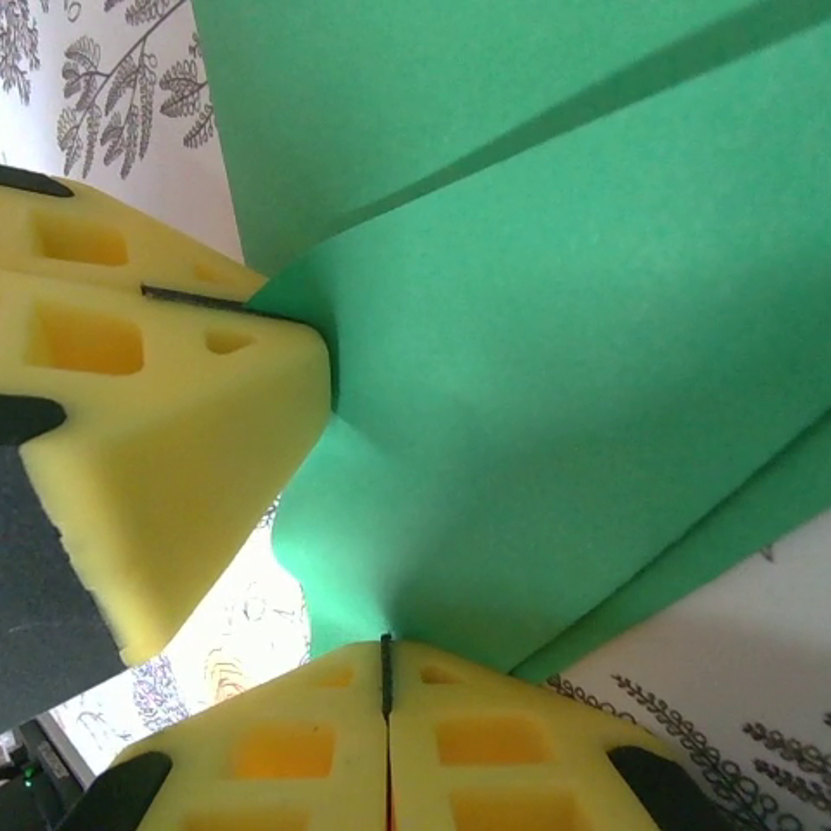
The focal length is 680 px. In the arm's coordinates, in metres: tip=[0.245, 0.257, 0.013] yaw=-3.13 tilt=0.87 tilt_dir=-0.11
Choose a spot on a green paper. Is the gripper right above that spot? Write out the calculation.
Green paper: at (584, 336)
Where the gripper would land: (387, 672)
Offset right in the picture ≈ 0.025 m
Offset up in the picture ≈ 0.051 m
Picture right, in the arm's axes = (cos(yaw), sin(yaw)) = (cos(-3.13), sin(-3.13)) = (-1.000, -0.012)
Picture up, in the arm's axes = (-sin(yaw), cos(yaw)) = (0.012, -1.000)
Move = offset right * picture right + offset up * picture up = 0.025 * (-1.000, -0.012) + 0.051 * (0.012, -1.000) = (-0.024, -0.051) m
New position = tip + move = (0.245, 0.257) + (-0.024, -0.051) = (0.221, 0.206) m
Length of the move = sqrt((-0.024)^2 + (-0.051)^2) = 0.056 m
Lined up (within 0.02 m)? 0.056 >= 0.02, so no
